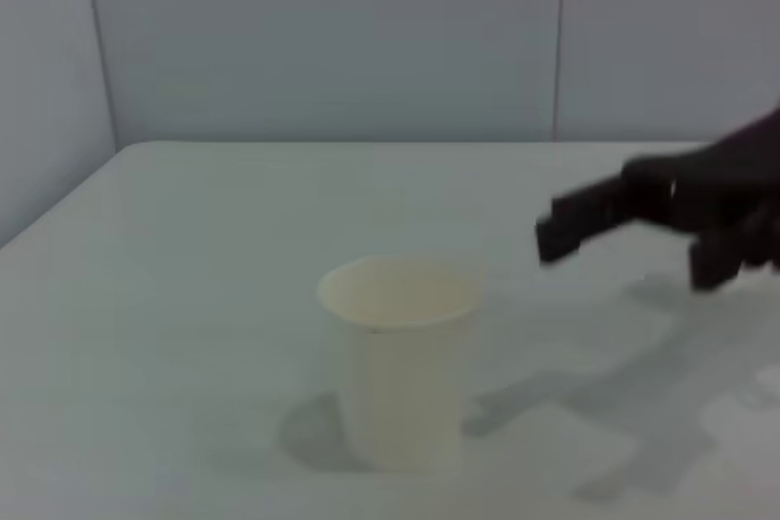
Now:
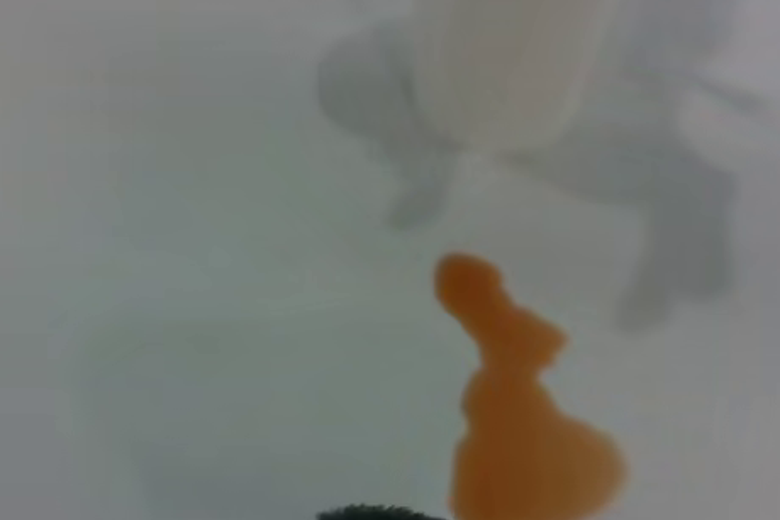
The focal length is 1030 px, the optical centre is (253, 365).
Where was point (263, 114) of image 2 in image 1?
[237, 452]
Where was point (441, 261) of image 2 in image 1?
out of view
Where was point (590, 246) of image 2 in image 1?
out of view
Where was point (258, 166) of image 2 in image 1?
[231, 485]
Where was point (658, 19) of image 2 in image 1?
[525, 384]
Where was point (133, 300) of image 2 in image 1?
out of view
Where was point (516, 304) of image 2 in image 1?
out of view
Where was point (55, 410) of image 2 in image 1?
out of view
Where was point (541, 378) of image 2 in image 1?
out of view
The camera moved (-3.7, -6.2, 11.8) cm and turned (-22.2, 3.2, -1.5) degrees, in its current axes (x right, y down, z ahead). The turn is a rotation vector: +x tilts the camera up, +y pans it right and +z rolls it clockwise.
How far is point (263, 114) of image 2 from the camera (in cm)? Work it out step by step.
Same point in image 1: (237, 452)
Lens distortion: small
Corrected for the turn = (237, 452) rotated by (22.2, -3.2, 1.5) degrees = (180, 41)
Disparity in x = 180 - 263 = -83 px
Pixels from centre = 180 - 253 = -73 px
Depth = (focal length * move right - pixels from centre * move ahead) / disparity = (1030 * (-3.7) - (-73) * 11.8) / (-83) = (-3811 - (-861.4)) / (-83) = -2949.6 / (-83) = 35.5 cm
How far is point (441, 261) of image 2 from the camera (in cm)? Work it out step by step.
Same point in image 1: out of view, so can't triangulate
Depth by eye ≈ 30.8 cm
